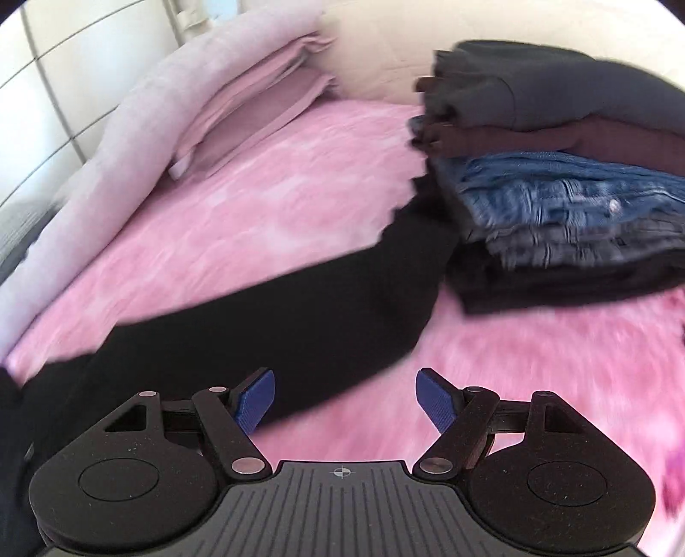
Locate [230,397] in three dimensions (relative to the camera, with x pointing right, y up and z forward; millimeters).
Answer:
(-34, -33, 99)

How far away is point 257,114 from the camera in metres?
0.582

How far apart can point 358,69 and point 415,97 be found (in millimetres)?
149

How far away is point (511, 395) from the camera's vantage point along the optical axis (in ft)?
0.705

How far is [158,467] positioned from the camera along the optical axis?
52 mm

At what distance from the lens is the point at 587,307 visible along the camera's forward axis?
238 mm

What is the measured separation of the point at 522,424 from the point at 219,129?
651 millimetres

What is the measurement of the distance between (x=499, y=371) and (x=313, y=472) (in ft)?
0.731

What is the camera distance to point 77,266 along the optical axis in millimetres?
436

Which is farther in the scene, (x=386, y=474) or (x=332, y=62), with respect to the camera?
(x=332, y=62)

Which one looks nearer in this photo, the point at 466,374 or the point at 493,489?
the point at 493,489

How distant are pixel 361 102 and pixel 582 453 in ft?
2.500

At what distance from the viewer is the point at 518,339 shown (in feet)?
0.795

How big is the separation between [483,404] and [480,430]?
0.57 inches

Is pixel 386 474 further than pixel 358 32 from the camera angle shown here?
No

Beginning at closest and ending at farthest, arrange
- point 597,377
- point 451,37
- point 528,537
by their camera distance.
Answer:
1. point 528,537
2. point 597,377
3. point 451,37

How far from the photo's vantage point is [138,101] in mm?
423

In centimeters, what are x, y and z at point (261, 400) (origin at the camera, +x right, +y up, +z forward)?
(-2.8, -3.9, 11.4)

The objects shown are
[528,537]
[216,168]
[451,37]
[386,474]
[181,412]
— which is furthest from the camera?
[216,168]

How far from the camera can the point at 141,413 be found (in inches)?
3.06

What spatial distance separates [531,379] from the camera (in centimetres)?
21.8

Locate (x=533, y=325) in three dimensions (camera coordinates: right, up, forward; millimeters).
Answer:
(176, -25, 246)

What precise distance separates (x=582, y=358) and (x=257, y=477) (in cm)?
27.9
